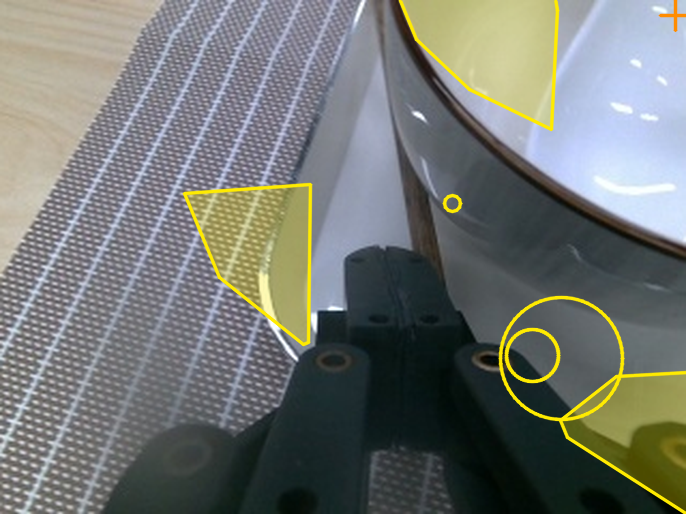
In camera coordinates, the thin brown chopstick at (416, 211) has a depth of 4.9 inches.
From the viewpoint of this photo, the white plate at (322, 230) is 5.3 inches away.
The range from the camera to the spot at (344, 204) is 5.4 inches.
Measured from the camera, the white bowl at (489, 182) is 2.8 inches away.
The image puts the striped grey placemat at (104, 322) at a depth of 5.0 inches.
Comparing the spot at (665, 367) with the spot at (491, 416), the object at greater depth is the spot at (665, 367).
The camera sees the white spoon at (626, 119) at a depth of 4.3 inches.
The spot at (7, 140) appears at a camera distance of 6.0 inches.
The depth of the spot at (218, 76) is 6.4 inches.
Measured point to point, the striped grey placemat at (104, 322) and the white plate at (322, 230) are 2.6 inches apart.
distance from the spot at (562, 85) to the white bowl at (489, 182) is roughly 2.3 inches
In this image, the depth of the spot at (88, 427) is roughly 4.6 inches.
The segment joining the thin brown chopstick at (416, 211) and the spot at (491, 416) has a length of 2.8 inches.
